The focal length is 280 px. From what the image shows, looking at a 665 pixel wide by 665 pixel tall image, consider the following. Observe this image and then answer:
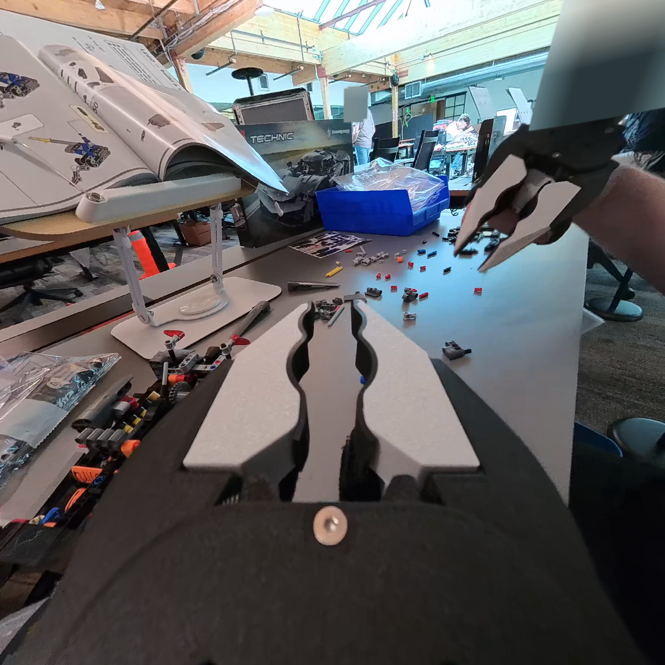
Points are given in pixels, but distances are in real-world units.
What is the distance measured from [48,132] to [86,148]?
31mm

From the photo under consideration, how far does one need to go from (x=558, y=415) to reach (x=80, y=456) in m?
0.368

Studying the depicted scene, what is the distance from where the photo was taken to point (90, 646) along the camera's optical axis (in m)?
0.037

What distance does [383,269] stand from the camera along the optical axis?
0.506 m

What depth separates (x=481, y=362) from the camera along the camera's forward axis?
272mm

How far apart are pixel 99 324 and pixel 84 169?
0.886 ft

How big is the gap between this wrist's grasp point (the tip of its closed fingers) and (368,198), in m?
0.600

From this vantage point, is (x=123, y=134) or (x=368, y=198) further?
(x=368, y=198)

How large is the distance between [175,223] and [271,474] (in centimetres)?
488.8

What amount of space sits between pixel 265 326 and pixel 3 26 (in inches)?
17.70

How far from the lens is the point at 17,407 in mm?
252

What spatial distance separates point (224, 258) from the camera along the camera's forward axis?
27.15 inches

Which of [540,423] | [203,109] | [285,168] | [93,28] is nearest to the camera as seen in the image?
[540,423]

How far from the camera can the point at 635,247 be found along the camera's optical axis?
0.311 metres

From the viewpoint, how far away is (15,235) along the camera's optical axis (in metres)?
0.236

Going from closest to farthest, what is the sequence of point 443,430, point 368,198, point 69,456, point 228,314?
point 443,430 < point 69,456 < point 228,314 < point 368,198

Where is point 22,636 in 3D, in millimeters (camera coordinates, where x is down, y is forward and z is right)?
(118, 109, -121)

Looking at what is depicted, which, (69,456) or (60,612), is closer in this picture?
(60,612)

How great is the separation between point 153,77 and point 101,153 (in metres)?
0.264

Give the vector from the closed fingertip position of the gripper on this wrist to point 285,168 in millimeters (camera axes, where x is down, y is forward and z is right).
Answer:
(-401, 556, -119)

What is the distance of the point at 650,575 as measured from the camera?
0.578ft

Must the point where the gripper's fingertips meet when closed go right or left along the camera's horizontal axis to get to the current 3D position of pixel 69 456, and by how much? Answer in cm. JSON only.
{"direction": "left", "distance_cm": 22.0}

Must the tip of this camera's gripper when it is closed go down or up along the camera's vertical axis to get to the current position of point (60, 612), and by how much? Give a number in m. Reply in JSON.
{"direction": "down", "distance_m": 0.059}

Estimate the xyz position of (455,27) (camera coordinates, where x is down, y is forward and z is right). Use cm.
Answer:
(-525.6, 481.4, 211.9)

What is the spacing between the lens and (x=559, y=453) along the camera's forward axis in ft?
0.621

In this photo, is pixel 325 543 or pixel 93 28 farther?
pixel 93 28

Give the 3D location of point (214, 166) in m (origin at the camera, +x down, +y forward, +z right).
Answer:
(-0.224, 0.376, -0.159)
